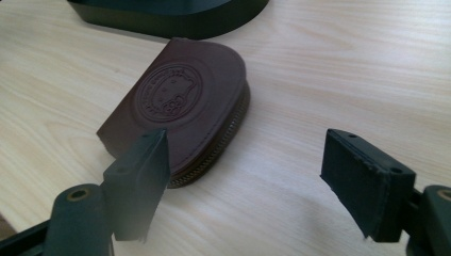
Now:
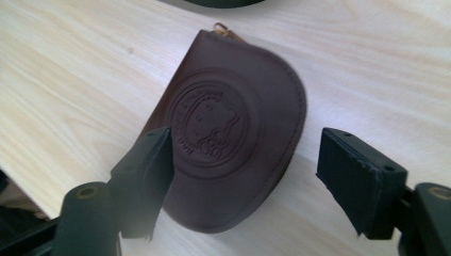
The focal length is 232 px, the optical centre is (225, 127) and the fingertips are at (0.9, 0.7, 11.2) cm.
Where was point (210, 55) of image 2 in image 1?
[177, 50]
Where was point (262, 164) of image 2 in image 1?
[213, 111]
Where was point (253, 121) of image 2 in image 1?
[206, 85]
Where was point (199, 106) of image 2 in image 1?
[165, 81]
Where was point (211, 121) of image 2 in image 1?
[173, 89]
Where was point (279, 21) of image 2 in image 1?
[233, 45]
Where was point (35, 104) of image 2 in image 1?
[19, 114]
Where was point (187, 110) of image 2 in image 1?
[155, 85]
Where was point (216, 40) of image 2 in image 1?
[183, 42]
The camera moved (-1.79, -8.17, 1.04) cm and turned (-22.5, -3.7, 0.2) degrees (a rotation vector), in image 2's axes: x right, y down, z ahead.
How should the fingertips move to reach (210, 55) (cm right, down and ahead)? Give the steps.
In image 1: (177, 50)
Lens distortion: small
Without the rotation = (177, 50) rotated by (22.5, 3.7, -0.2) degrees = (182, -71)
Disparity in y = -71 - 55 = -126 px
Pixels from centre = -71 - 127 = -198 px
Depth = (focal length * move down - pixels from centre * move ahead) / disparity = (232 * (-8.17) - (-198) * 1.04) / (-126) = (-1895.44 - (-205.92)) / (-126) = -1689.52 / (-126) = 13.4 cm
Right of the camera = (x - centre x) * depth / focal length = (210 - 225) * 13.4 / 232 = -0.9 cm
Down from the camera = (y - centre y) * depth / focal length = (55 - 127) * 13.4 / 232 = -4.2 cm
From the fingertips = (right, down, depth) - fingertips = (-0.9, -4.2, 13.4) - (0.9, 0.7, 11.2) = (-1.8, -4.9, 2.2) cm
If I closed now, would that point be between the fingertips? no
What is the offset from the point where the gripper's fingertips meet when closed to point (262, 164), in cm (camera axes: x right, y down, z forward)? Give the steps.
In image 1: (213, 111)
Lens distortion: small
Without the rotation = (213, 111) rotated by (22.5, 3.7, -0.2) degrees = (227, 12)
Disparity in y = 12 - 164 = -152 px
Pixels from centre = 12 - 127 = -115 px
Depth = (focal length * move down - pixels from centre * move ahead) / disparity = (232 * (-8.17) - (-115) * 1.04) / (-152) = (-1895.44 - (-119.6)) / (-152) = -1775.84 / (-152) = 11.7 cm
Right of the camera = (x - centre x) * depth / focal length = (262 - 225) * 11.7 / 232 = 1.9 cm
Down from the camera = (y - centre y) * depth / focal length = (164 - 127) * 11.7 / 232 = 1.9 cm
From the fingertips = (right, down, depth) - fingertips = (1.9, 1.9, 11.7) - (0.9, 0.7, 11.2) = (1.0, 1.2, 0.5) cm
If I closed now, would that point be between the fingertips? maybe
